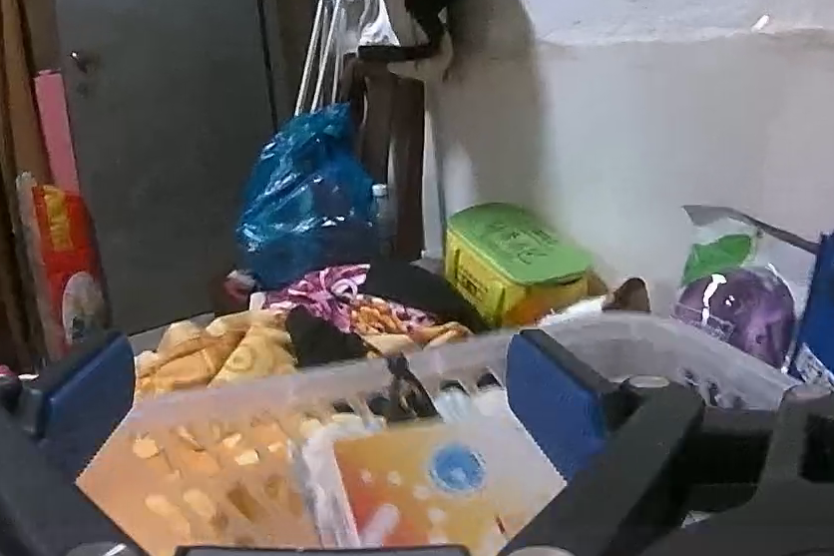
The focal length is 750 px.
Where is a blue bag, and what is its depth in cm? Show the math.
Location: (309, 191)
Endpoints: (241, 215), (369, 176)
Span in the image = √((369 - 241)² + (215 - 176)²) = 134 px
Real span ≈ 29.8 cm
Depth = focal length · real span / span in the image = 750 · 29.8 / 134 = 166.8 cm
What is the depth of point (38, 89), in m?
2.52
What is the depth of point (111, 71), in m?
2.55
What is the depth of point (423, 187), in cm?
172.8
